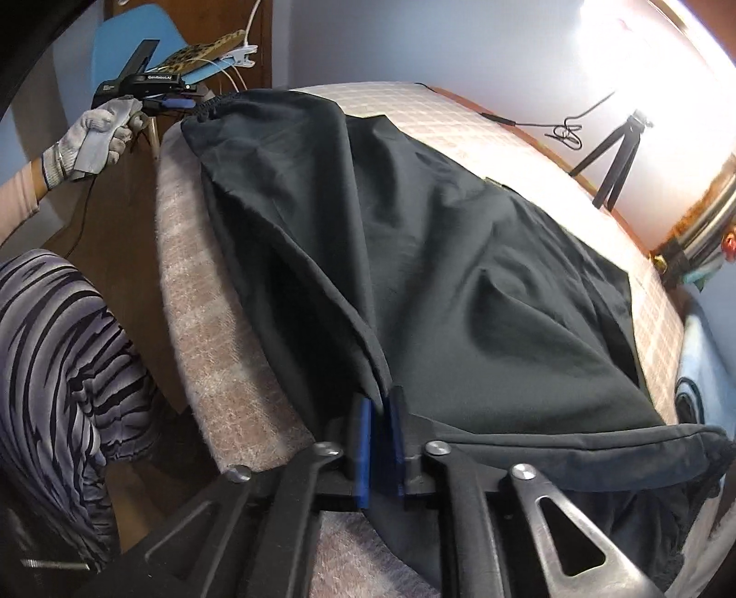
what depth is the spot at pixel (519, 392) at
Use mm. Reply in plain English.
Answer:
In this image, the depth of the spot at pixel (519, 392) is roughly 136 millimetres.
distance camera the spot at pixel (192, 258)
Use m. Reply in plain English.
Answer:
From where the picture was taken, the spot at pixel (192, 258) is about 0.176 metres away.
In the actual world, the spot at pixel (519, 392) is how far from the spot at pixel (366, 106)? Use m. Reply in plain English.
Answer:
The distance from the spot at pixel (519, 392) to the spot at pixel (366, 106) is 0.436 metres.
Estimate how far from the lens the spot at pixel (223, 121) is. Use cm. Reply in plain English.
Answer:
The spot at pixel (223, 121) lies at roughly 27.4 centimetres from the camera.
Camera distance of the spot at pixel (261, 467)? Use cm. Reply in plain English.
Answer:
The z-distance from the camera to the spot at pixel (261, 467) is 12.6 centimetres.
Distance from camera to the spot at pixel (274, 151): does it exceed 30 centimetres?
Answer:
No
